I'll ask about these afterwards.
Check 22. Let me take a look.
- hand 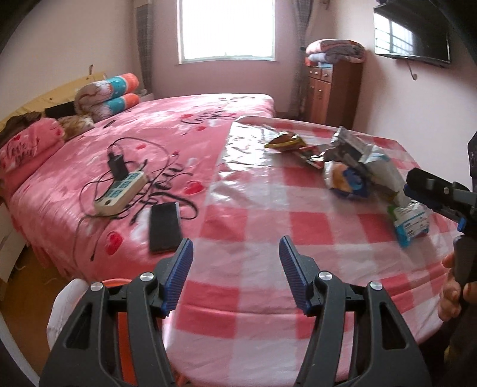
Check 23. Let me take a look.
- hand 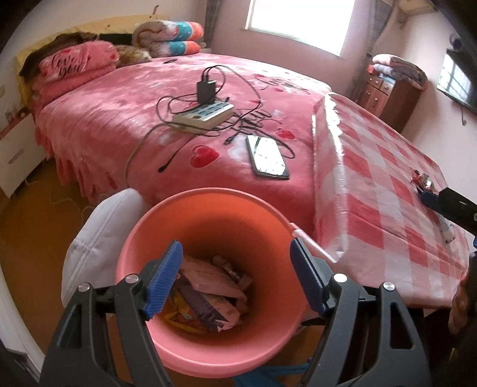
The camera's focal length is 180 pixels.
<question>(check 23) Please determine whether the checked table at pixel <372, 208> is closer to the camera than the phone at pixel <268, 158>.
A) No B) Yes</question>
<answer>B) Yes</answer>
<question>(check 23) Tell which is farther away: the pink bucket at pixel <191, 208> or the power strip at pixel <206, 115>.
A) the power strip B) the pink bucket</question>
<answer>A) the power strip</answer>
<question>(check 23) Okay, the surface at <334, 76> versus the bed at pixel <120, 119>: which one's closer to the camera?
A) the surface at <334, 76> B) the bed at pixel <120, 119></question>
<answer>B) the bed at pixel <120, 119></answer>
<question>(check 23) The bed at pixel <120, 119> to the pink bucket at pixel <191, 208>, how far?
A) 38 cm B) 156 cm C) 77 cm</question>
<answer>A) 38 cm</answer>
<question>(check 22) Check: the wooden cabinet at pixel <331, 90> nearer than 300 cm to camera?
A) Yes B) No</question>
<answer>A) Yes</answer>
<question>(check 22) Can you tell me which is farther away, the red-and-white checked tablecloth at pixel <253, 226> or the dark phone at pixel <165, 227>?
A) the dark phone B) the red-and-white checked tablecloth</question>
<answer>A) the dark phone</answer>
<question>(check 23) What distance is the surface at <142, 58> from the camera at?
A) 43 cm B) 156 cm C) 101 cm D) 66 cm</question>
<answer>C) 101 cm</answer>
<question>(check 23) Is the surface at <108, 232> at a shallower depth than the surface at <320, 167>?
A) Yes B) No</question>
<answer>A) Yes</answer>
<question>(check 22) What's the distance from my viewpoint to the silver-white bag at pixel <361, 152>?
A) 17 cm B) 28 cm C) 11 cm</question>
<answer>B) 28 cm</answer>
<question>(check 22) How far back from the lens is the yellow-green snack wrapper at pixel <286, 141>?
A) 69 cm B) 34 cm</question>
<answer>B) 34 cm</answer>
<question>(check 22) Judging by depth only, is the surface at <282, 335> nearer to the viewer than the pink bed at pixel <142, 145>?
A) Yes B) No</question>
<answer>A) Yes</answer>
